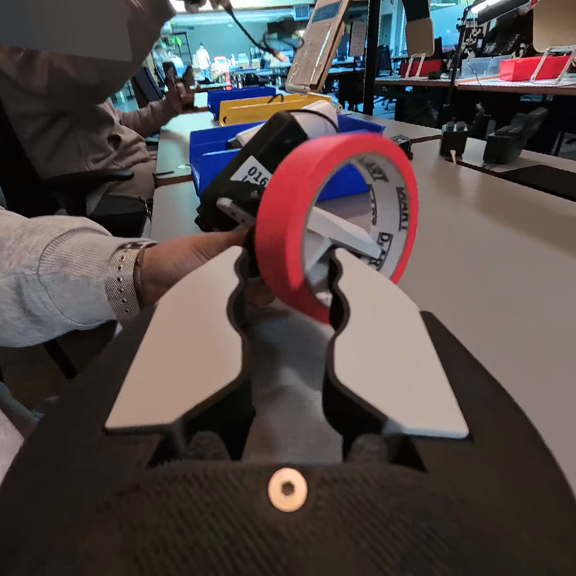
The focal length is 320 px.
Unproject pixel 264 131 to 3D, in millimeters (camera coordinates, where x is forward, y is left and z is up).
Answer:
(261, 20, 134)

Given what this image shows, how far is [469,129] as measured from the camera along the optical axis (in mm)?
624

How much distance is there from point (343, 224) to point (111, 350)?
15.0cm

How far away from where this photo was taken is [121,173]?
0.858 metres

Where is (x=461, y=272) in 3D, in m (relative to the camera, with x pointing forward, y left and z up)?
(0.329, -0.180, 0.019)

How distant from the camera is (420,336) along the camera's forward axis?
0.284 ft

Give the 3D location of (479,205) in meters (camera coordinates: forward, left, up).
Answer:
(0.457, -0.279, 0.124)

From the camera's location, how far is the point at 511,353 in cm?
24.3

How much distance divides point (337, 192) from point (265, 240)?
0.408 metres

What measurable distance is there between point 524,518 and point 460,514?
0.042 ft

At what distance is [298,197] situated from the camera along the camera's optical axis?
0.406ft

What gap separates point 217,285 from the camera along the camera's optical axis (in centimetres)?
10.4

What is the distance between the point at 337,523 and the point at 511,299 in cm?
31.2

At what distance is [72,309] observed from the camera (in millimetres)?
264

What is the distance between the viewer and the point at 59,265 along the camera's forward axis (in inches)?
10.03

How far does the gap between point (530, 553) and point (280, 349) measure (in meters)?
0.222

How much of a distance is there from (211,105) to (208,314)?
141.9cm

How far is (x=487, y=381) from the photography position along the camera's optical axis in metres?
0.075
